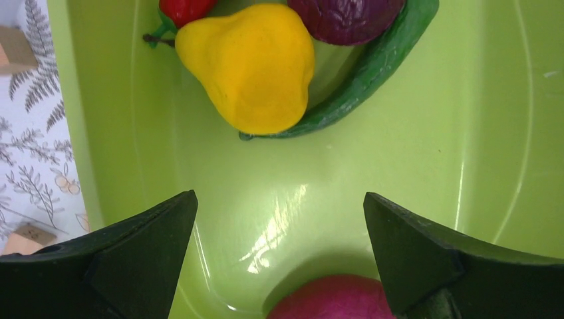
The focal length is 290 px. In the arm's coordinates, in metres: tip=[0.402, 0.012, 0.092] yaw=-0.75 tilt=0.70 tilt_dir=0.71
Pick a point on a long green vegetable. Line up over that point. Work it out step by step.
Long green vegetable: at (388, 49)
Going straight down, the gripper lands at: (271, 169)
Offset right in the image ≈ 0.074 m
Offset up in the image ≈ 0.084 m
Image right, in the arm's axes = (cos(yaw), sin(yaw)) = (cos(-0.75), sin(-0.75)) = (0.732, -0.682)
Image up, in the arm's axes = (-sin(yaw), cos(yaw)) = (0.682, 0.732)
Move = offset right × image right + offset up × image up = 0.074 × (0.732, -0.682) + 0.084 × (0.682, 0.732) = (0.111, 0.011) m
Goal = tip + move = (0.402, 0.012) + (0.111, 0.011) = (0.513, 0.023) m
Distance to move = √(0.111² + 0.011²) = 0.112 m
Lined up before the move (within 0.02 m)? 0.112 ≥ 0.02, so no
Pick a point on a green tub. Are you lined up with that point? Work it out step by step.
Green tub: at (449, 145)
Going straight down, the gripper lands at: (271, 169)
Offset right in the image ≈ 0.145 m
Offset up in the image ≈ 0.018 m
Image right, in the arm's axes = (cos(yaw), sin(yaw)) = (cos(-0.75), sin(-0.75)) = (0.732, -0.682)
Image up, in the arm's axes = (-sin(yaw), cos(yaw)) = (0.682, 0.732)
Move = offset right × image right + offset up × image up = 0.145 × (0.732, -0.682) + 0.018 × (0.682, 0.732) = (0.118, -0.086) m
Goal = tip + move = (0.402, 0.012) + (0.118, -0.086) = (0.520, -0.074) m
Distance to move = √(0.118² + (-0.086)²) = 0.146 m
Lined up (within 0.02 m)? 0.146 ≥ 0.02, so no
